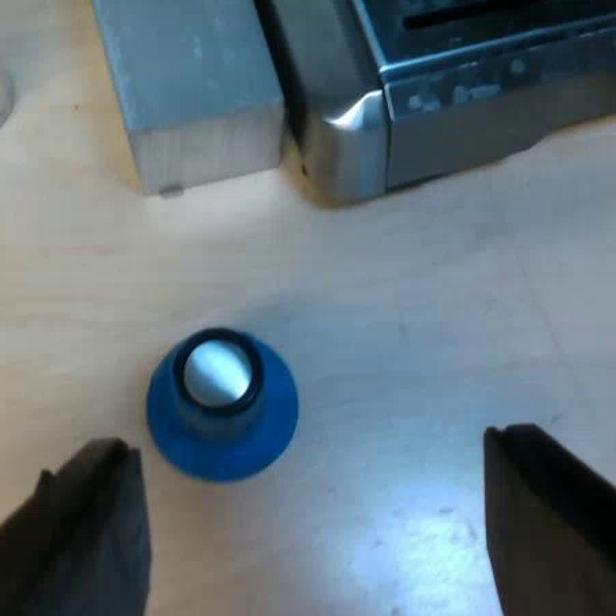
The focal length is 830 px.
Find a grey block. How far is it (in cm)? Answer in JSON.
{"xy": [187, 63], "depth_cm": 26.2}
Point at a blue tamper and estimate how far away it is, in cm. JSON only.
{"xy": [220, 404], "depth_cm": 21.5}
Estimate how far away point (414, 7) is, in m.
0.27
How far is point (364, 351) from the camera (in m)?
0.29
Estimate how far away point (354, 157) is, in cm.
27.3
